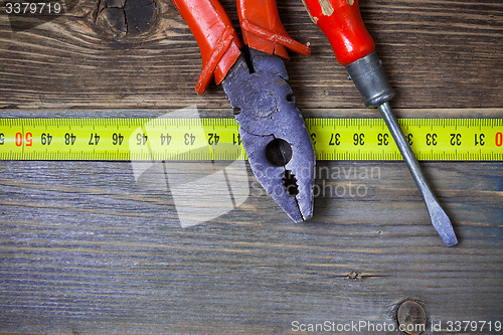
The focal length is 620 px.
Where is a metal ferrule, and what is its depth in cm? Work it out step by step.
Pixel: (370, 80)
Edges: (360, 58), (382, 103)
Size in the image = sqrt((382 - 360)^2 + (103 - 58)^2) = 50 px
Real size ≈ 2.0 cm
Depth = focal length * real size / size in the image = 620 * 2.0 / 50 = 24.8 cm
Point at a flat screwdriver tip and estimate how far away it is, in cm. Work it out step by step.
Pixel: (442, 223)
Edges: (430, 201), (453, 244)
Size in the image = sqrt((453 - 430)^2 + (244 - 201)^2) = 49 px
Real size ≈ 2.1 cm
Depth = focal length * real size / size in the image = 620 * 2.1 / 49 = 26.6 cm
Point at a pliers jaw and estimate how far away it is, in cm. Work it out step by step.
Pixel: (273, 132)
Edges: (250, 49), (301, 220)
Size in the image = sqrt((301 - 250)^2 + (220 - 49)^2) = 178 px
Real size ≈ 7.3 cm
Depth = focal length * real size / size in the image = 620 * 7.3 / 178 = 25.4 cm
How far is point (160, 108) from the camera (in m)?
0.273
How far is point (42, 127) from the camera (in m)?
0.273
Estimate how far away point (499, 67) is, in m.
0.273
